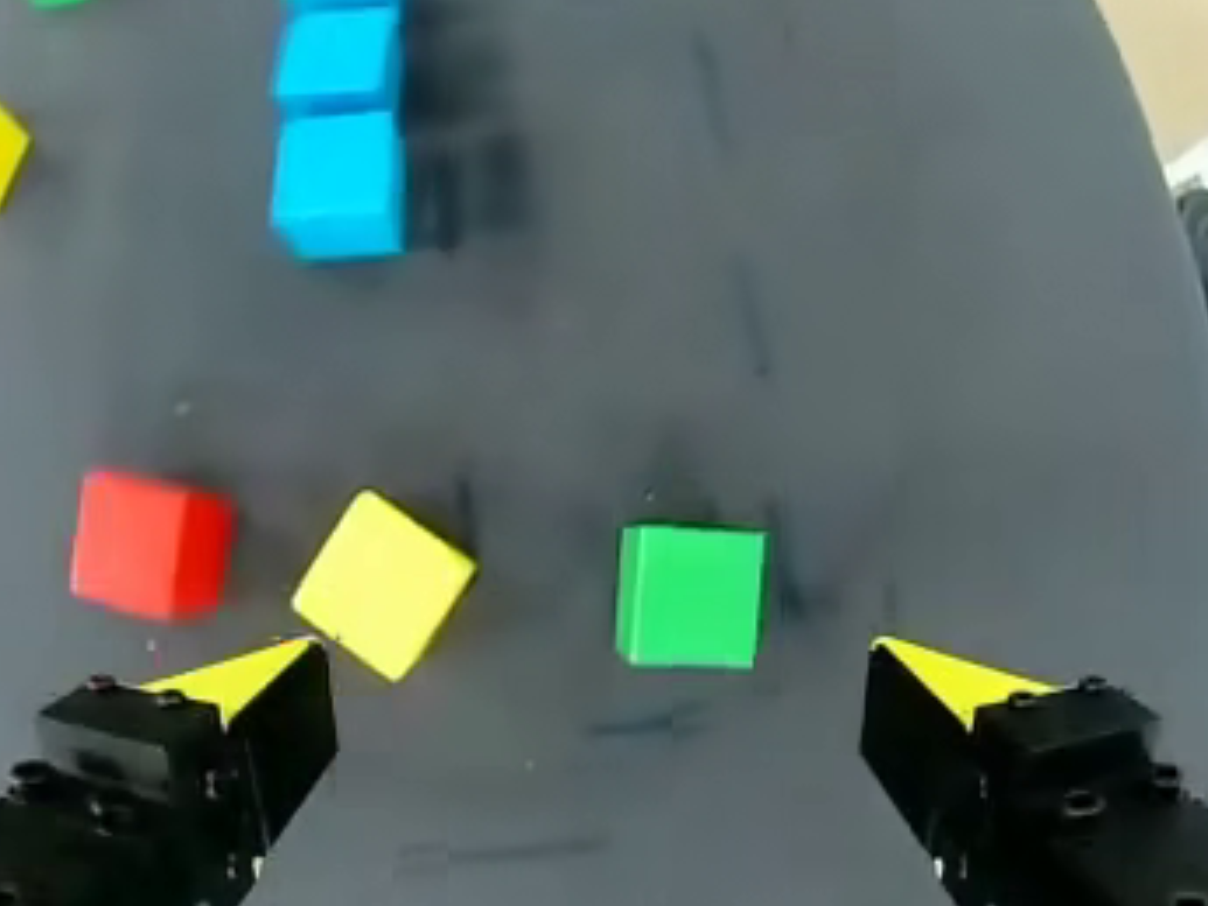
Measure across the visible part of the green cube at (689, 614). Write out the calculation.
Actual size: about 3.3 cm
Edge pixels: (686, 671), (695, 527)
Size in the image = sqrt((695 - 686)^2 + (671 - 527)^2) = 144 px
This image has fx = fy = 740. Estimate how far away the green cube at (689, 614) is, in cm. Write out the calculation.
Distance = focal length * actual size / size in the image = 740 * 3.3 / 144 = 17.0 cm
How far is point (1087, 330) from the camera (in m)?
0.229
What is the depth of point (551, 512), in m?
0.191
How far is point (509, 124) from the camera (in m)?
0.212
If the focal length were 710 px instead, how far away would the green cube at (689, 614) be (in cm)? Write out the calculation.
Distance = focal length * actual size / size in the image = 710 * 3.3 / 144 = 16.3 cm
